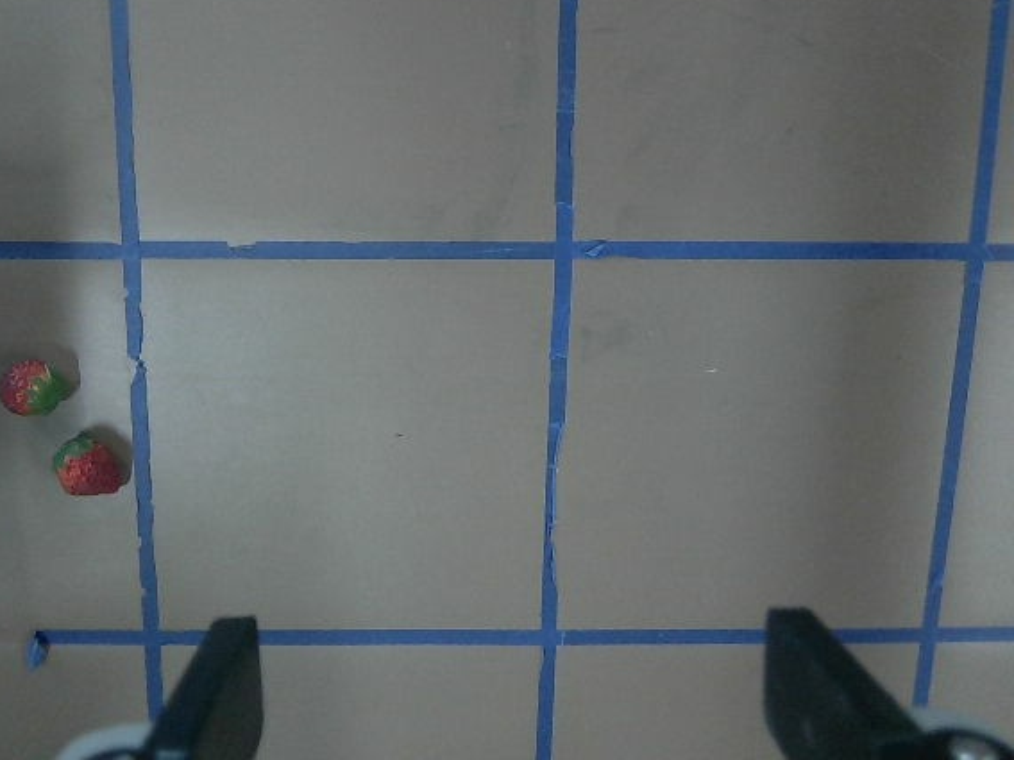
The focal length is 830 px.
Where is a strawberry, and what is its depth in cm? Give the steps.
Pixel: (31, 388)
Edge pixels: (9, 367), (52, 410)
Apparent span = √((52 - 9)² + (410 - 367)²) = 61 px
Physical span ≈ 3.3 cm
Distance from the camera = focal length · physical span / apparent span = 830 · 3.3 / 61 = 44.9 cm
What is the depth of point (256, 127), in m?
0.457
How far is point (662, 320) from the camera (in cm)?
47.8
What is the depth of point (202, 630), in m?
0.506
